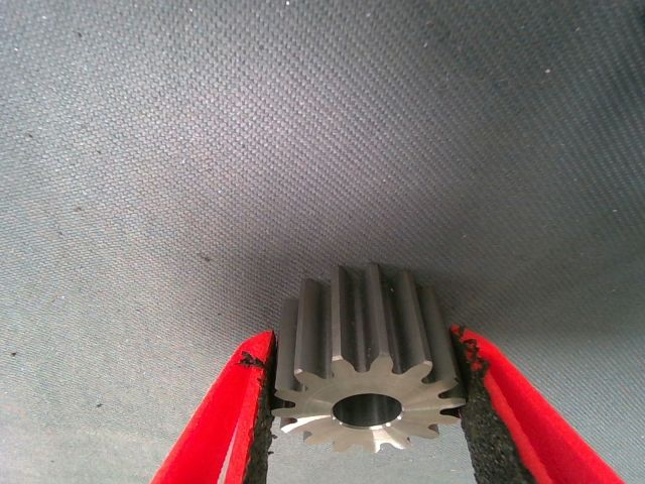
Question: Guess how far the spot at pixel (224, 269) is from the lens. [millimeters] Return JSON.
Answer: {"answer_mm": 90}

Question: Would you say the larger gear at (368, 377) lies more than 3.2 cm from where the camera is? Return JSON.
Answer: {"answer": true}

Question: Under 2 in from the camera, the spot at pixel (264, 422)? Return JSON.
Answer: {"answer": false}

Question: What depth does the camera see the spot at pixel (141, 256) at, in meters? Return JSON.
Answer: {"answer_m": 0.087}

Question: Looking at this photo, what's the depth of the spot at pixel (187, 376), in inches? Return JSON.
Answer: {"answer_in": 4.4}

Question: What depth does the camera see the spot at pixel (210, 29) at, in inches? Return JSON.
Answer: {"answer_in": 2.4}

